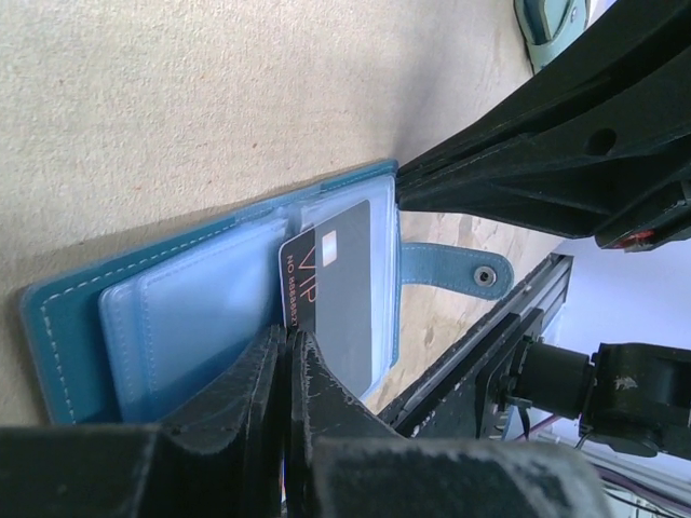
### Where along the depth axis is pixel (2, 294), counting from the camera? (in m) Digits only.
0.087

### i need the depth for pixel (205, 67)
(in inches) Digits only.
4.6

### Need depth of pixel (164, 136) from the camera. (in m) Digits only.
0.111

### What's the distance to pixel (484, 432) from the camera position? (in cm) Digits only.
40.9

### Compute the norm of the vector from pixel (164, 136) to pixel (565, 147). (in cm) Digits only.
12.2

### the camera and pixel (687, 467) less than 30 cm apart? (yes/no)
No.

